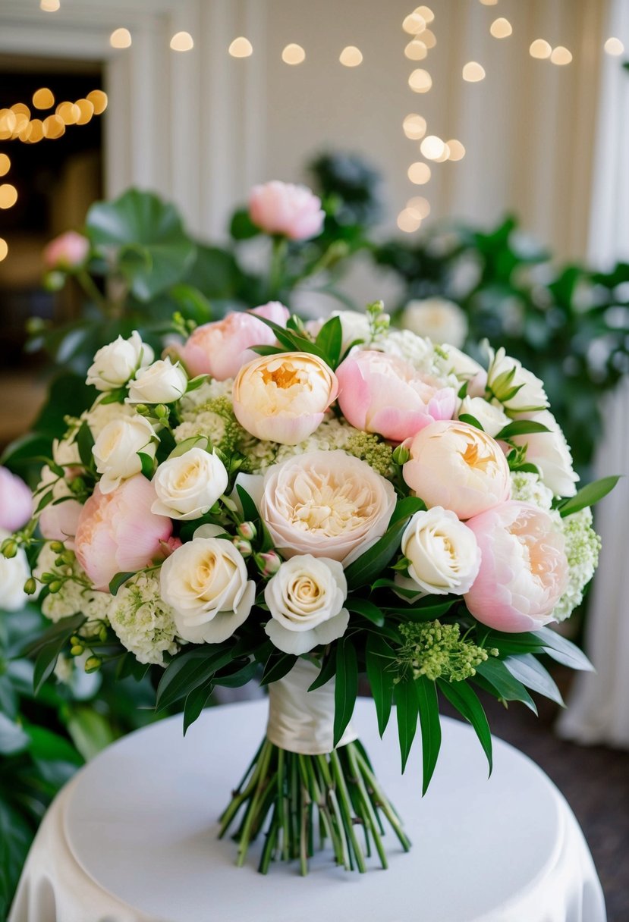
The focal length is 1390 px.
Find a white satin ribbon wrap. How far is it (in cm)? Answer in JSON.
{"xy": [303, 713], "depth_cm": 93.7}
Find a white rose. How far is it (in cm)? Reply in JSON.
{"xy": [206, 589], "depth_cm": 80.9}
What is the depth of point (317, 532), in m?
0.823
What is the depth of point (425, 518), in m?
0.817
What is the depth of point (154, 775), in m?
1.076
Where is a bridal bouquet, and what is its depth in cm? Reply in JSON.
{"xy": [312, 547], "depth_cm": 82.4}
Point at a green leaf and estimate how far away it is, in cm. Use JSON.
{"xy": [428, 728], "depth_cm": 85.5}
